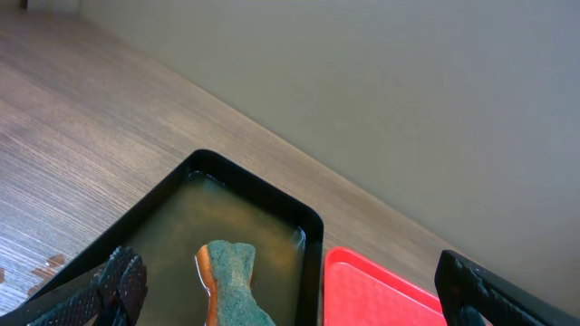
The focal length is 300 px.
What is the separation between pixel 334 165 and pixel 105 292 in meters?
0.575

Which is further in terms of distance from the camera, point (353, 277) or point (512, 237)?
point (512, 237)

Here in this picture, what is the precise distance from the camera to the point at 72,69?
430mm

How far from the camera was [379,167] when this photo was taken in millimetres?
616

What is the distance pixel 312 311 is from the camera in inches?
10.84

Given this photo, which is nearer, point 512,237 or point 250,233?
point 250,233

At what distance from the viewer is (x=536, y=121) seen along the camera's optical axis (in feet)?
1.723

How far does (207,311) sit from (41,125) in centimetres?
27.1

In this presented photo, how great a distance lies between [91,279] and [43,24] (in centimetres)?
60.9

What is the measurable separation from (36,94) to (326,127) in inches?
17.91

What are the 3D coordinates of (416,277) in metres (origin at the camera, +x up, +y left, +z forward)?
(-0.182, -0.202, 0.467)

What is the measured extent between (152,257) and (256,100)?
409mm

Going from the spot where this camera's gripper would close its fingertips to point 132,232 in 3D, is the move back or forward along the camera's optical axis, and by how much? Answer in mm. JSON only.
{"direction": "forward", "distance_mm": 171}

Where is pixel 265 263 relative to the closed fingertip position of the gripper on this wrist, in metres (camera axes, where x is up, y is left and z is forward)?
(-0.076, 0.027, 0.229)

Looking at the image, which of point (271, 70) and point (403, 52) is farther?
point (271, 70)

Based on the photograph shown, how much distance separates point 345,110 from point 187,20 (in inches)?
13.91

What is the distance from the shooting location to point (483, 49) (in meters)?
0.494

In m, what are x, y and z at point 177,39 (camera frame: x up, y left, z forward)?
(0.248, 0.225, 0.581)

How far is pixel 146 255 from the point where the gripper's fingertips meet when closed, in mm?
211

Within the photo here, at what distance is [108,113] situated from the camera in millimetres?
393

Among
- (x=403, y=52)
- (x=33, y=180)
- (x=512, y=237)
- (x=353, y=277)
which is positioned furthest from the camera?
(x=512, y=237)

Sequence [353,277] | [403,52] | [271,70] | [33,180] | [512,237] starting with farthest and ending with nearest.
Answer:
[512,237] → [271,70] → [403,52] → [353,277] → [33,180]

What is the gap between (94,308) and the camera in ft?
0.238

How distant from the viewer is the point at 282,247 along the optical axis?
35.7cm

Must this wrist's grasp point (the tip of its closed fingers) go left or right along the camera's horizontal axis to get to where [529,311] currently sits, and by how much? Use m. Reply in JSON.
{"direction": "right", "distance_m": 0.050}

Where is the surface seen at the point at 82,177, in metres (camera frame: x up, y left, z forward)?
(-0.013, 0.208, 0.293)

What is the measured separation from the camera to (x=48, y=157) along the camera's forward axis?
0.953 feet
